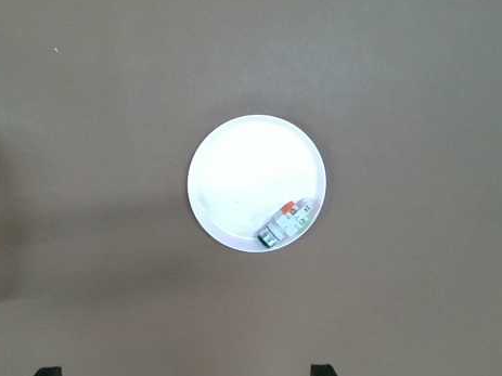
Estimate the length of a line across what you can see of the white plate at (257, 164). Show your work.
Actual size: about 18.5 cm
Opposite edges: (188, 183), (325, 183)
Size in pixels = 325 - 188 = 137 px
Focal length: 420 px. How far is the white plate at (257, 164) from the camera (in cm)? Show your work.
Depth = focal length * actual size / size in pixels = 420 * 18.5 / 137 = 56.7 cm
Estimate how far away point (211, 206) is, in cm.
58.1
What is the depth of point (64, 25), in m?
0.542
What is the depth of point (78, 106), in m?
0.563
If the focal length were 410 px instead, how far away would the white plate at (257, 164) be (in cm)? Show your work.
Depth = focal length * actual size / size in pixels = 410 * 18.5 / 137 = 55.4 cm
